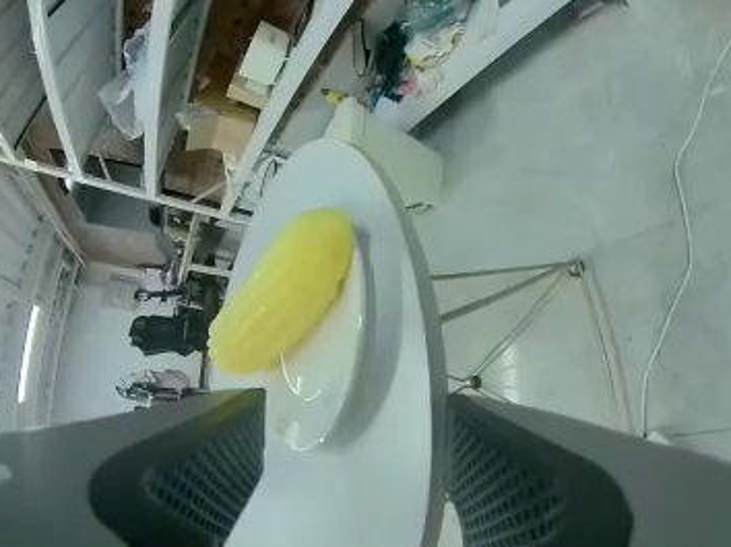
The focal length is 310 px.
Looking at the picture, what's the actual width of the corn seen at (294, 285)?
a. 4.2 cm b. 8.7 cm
a

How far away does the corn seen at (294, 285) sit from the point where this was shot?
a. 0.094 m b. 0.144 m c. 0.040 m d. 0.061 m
b

